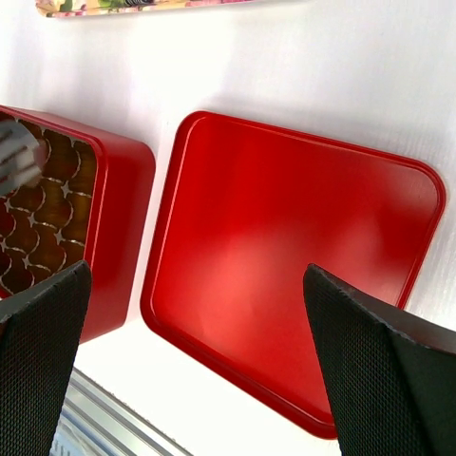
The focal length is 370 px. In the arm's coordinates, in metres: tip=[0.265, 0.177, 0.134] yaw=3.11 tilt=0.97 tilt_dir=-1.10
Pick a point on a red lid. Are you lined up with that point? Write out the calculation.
Red lid: at (263, 201)
Going straight down, the gripper lands at: (303, 245)
Error right in the picture ≈ -0.028 m
Error up in the picture ≈ 0.029 m
Picture right, in the arm's axes = (cos(yaw), sin(yaw)) = (cos(3.11), sin(3.11)) = (-1.000, 0.032)
Picture up, in the arm's axes = (-sin(yaw), cos(yaw)) = (-0.032, -1.000)
Move = error right × picture right + error up × picture up = -0.028 × (-1.000, 0.032) + 0.029 × (-0.032, -1.000) = (0.027, -0.030) m
Target = tip + move = (0.265, 0.177) + (0.027, -0.030) = (0.292, 0.147) m
Length of the move = √(0.027² + (-0.030)²) = 0.040 m
Lined up (within 0.02 m)? 0.040 ≥ 0.02, so no
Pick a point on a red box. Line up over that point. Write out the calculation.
Red box: at (123, 161)
Going straight down, the gripper lands at: (303, 245)
Error right in the picture ≈ -0.128 m
Error up in the picture ≈ 0.060 m
Picture right, in the arm's axes = (cos(yaw), sin(yaw)) = (cos(3.11), sin(3.11)) = (-1.000, 0.032)
Picture up, in the arm's axes = (-sin(yaw), cos(yaw)) = (-0.032, -1.000)
Move = error right × picture right + error up × picture up = -0.128 × (-1.000, 0.032) + 0.060 × (-0.032, -1.000) = (0.126, -0.064) m
Target = tip + move = (0.265, 0.177) + (0.126, -0.064) = (0.391, 0.113) m
Length of the move = √(0.126² + (-0.064)²) = 0.141 m
Lined up before moving (within 0.02 m)? 0.141 ≥ 0.02, so no
